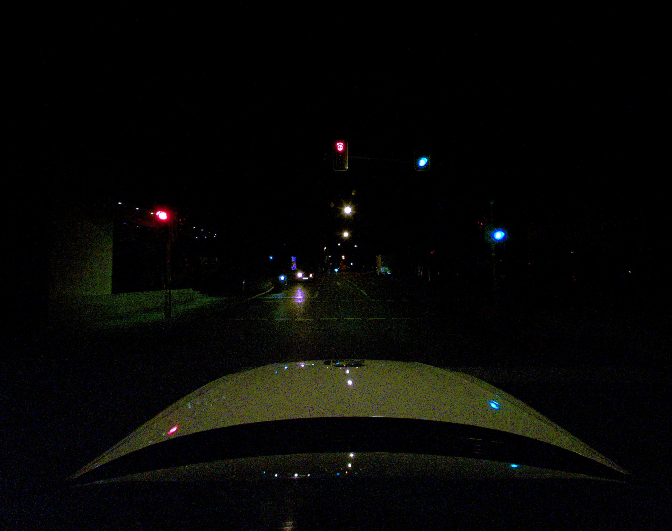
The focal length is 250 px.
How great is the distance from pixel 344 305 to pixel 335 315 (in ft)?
6.55

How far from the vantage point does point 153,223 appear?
8943 millimetres

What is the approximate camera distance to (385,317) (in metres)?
7.49

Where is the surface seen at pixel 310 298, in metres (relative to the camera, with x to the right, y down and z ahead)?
(-1.45, 1.64, 12.21)

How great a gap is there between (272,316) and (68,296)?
4.92m

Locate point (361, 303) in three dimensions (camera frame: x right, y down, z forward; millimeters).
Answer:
(837, 1605, 10376)

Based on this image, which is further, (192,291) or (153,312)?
(192,291)

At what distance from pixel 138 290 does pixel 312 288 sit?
10182 mm

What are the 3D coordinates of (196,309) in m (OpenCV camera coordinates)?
(-5.20, 1.61, 9.06)

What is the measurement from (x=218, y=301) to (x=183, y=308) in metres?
1.67

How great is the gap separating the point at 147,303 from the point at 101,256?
2196 millimetres

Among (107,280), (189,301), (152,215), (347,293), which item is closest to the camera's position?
(107,280)

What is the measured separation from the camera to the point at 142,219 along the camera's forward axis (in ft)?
27.7

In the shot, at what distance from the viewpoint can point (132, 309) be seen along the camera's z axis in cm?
805

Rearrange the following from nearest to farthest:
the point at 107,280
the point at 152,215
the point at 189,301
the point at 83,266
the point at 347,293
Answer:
1. the point at 83,266
2. the point at 107,280
3. the point at 152,215
4. the point at 189,301
5. the point at 347,293

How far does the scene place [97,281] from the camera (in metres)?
6.92

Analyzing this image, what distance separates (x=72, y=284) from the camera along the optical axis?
6.27 meters

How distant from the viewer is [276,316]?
25.9 feet

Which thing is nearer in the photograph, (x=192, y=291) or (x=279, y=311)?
(x=279, y=311)

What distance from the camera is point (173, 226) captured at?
7839 mm

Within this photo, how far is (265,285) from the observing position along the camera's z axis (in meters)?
15.5

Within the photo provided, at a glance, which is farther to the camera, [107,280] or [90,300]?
[107,280]

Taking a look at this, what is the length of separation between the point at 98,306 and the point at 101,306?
7 cm
